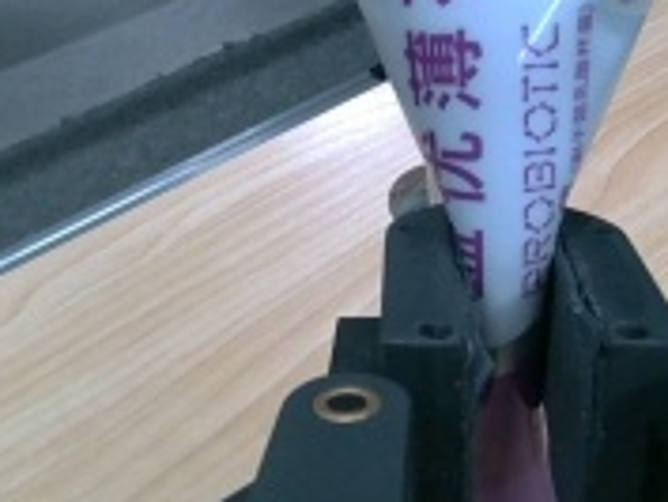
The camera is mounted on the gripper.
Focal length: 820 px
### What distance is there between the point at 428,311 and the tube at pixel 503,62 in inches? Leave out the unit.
1.0

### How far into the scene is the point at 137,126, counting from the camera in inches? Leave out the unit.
56.0

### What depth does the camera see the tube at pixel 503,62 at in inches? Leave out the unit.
3.0

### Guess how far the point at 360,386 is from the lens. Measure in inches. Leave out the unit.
2.9

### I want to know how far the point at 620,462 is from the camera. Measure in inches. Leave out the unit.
3.1

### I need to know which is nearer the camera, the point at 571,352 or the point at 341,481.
point at 341,481

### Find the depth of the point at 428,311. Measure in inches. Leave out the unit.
3.2

